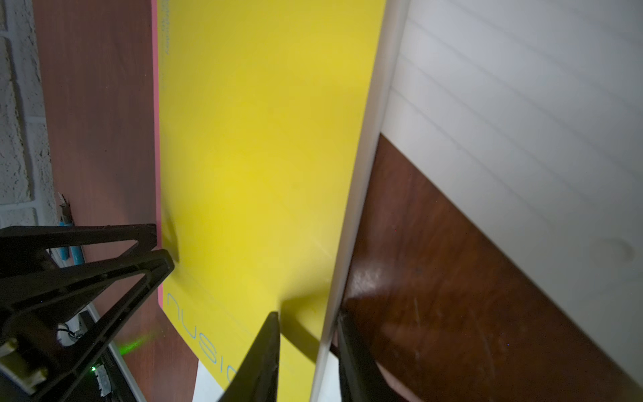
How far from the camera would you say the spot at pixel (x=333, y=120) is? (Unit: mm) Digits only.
74

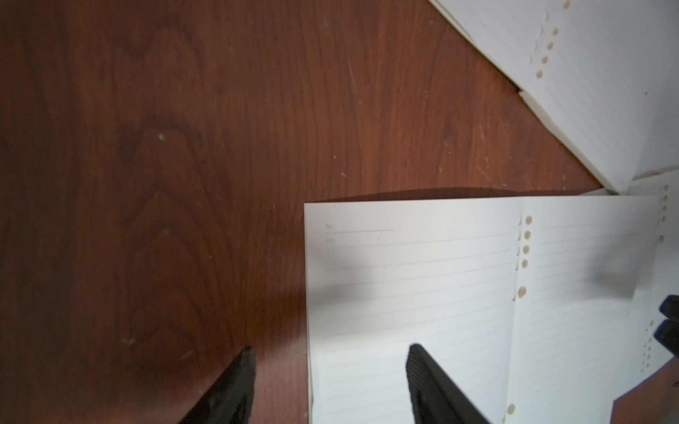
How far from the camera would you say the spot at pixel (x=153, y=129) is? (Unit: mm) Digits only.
88

